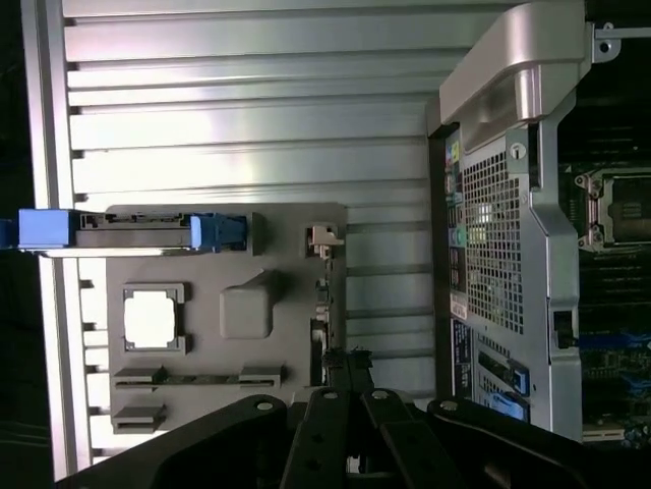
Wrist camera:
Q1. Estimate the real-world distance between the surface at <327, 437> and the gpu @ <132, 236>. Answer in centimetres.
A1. About 17.3 centimetres.

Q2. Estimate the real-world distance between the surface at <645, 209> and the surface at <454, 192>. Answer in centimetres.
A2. About 17.8 centimetres.

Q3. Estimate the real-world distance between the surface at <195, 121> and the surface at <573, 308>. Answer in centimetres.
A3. About 33.0 centimetres.

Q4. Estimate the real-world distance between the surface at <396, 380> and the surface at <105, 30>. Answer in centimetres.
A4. About 42.2 centimetres.

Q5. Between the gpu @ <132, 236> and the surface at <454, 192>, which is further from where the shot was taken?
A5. The surface at <454, 192>.

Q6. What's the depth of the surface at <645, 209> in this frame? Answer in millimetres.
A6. About 352 millimetres.

